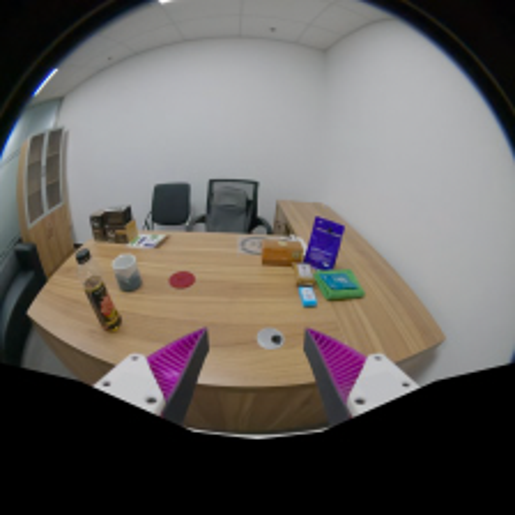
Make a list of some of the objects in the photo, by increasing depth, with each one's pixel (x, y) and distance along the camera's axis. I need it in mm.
1. glass bottle: [90, 277]; 327 mm
2. small blue box: [309, 300]; 582 mm
3. red round coaster: [182, 279]; 640 mm
4. green wipes package: [336, 281]; 655 mm
5. purple package: [325, 235]; 727 mm
6. black box: [97, 219]; 738 mm
7. brown tissue box: [274, 251]; 738 mm
8. black box: [120, 214]; 740 mm
9. black box: [111, 231]; 770 mm
10. black box: [100, 235]; 783 mm
11. mesh office chair: [231, 205]; 1483 mm
12. mesh office chair: [171, 203]; 1671 mm

